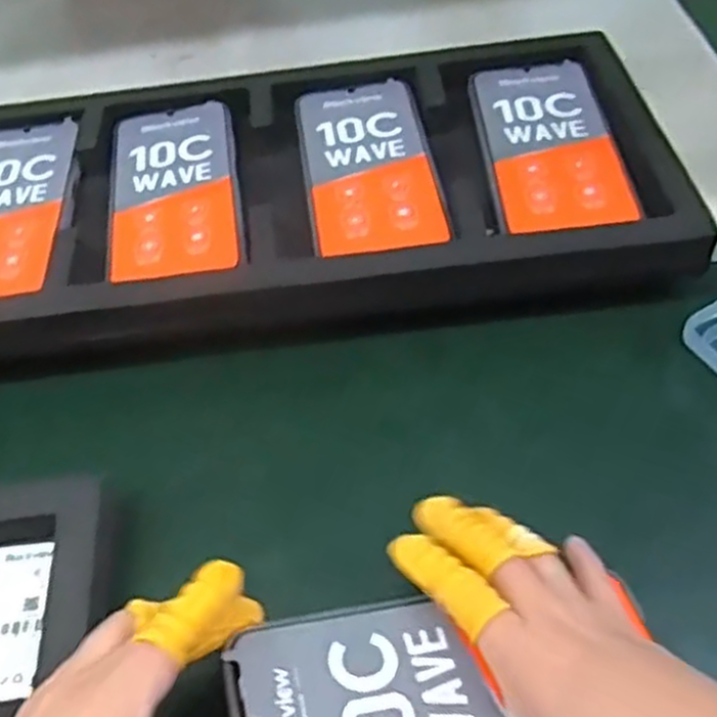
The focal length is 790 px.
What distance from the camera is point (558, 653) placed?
27.8 centimetres

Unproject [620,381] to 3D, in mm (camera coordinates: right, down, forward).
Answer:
(138, 12, 414)

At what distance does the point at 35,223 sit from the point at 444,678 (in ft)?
1.165

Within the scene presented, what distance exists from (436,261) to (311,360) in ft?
0.294

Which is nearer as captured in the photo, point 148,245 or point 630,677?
point 630,677

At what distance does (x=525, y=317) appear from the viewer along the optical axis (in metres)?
0.446

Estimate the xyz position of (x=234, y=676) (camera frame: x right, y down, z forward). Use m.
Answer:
(-0.046, 0.117, 0.290)

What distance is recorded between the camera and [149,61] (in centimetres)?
64.9

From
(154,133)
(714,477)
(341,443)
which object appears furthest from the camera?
(154,133)

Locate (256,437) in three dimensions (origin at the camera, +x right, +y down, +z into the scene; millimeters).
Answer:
(-55, 43, 428)

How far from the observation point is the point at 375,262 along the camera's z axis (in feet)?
1.408

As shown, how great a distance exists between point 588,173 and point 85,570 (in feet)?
1.140

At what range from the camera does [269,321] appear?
0.435 m

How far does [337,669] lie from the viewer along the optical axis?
29.7cm

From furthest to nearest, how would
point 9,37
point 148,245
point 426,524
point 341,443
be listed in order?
point 9,37
point 148,245
point 341,443
point 426,524

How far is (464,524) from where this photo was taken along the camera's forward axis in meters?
0.335

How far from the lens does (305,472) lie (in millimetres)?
412

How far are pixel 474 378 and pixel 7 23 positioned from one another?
1.896 feet

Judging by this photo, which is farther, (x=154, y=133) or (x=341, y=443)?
(x=154, y=133)

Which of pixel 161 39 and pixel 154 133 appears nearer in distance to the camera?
pixel 154 133

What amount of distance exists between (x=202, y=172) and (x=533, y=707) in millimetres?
368

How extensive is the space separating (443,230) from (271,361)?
122mm

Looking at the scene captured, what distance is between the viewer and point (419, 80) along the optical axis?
53.3 centimetres
